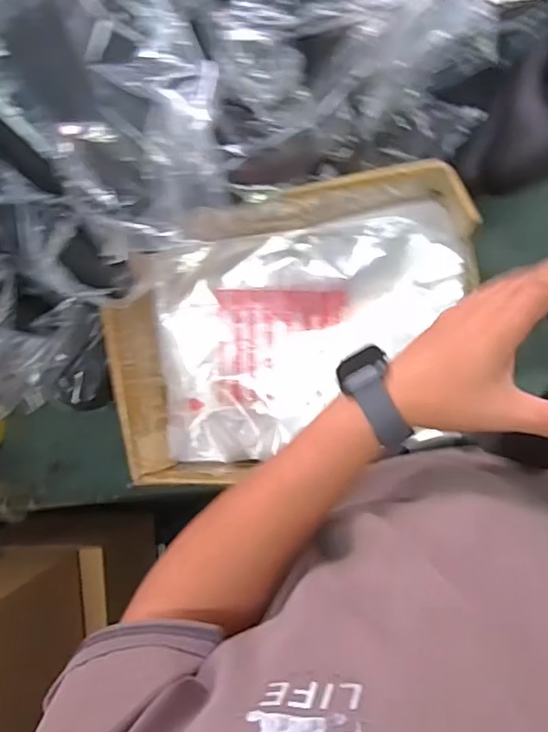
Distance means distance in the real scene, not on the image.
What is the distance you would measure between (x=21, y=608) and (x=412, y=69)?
92.2 centimetres

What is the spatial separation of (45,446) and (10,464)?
70 millimetres

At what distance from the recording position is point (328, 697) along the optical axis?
0.249m

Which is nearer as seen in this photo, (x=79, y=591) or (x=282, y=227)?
(x=282, y=227)

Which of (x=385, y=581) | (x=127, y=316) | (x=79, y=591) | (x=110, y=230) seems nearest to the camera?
(x=385, y=581)

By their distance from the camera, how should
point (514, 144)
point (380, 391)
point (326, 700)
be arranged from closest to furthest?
point (326, 700) → point (380, 391) → point (514, 144)

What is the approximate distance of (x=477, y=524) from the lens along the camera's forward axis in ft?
1.176

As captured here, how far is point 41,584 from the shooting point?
0.958 m

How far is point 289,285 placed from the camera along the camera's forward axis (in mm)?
766

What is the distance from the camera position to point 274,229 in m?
0.741

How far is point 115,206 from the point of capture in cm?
55.6

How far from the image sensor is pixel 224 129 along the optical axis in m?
0.565

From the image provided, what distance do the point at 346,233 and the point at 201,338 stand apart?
0.786 ft

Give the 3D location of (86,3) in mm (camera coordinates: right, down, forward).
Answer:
(-162, -318, 509)

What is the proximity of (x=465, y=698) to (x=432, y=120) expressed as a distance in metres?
0.702

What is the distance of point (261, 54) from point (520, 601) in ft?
1.735

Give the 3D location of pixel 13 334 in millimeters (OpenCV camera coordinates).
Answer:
(-342, -44, 800)

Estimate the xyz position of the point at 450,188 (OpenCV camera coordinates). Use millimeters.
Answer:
(182, -183, 577)

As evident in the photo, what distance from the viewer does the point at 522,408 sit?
14.68 inches

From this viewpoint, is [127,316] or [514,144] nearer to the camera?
[514,144]

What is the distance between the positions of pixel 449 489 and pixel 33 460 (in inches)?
28.95

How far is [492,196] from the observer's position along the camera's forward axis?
0.657 metres

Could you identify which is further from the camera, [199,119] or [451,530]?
[199,119]
